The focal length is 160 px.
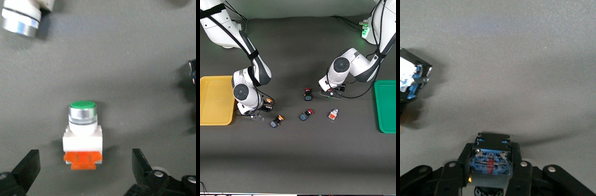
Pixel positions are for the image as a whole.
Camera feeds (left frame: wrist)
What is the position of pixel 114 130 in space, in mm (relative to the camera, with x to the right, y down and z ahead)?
(18, 36, 175)

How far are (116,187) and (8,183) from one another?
0.135 m

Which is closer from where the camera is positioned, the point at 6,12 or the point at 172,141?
the point at 6,12

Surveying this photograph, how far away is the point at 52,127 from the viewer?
0.172 metres

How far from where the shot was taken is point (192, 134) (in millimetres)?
179

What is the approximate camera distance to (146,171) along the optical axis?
114 millimetres

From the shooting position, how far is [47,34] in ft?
0.495

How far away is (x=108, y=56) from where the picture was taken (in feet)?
0.516

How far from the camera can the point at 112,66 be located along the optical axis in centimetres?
16.0

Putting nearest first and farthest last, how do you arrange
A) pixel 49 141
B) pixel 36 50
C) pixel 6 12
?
pixel 6 12, pixel 36 50, pixel 49 141

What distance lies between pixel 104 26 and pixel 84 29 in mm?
19

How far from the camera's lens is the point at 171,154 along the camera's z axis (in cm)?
18.4

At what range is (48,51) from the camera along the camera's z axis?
154 mm

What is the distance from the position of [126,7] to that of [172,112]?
116 millimetres

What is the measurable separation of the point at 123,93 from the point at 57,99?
6.9 centimetres

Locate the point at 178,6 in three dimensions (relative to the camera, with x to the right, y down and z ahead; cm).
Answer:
(7.6, -8.6, 15.0)

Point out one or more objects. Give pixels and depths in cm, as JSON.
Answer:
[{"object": "white green-tipped button", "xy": [83, 135], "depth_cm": 14.8}]
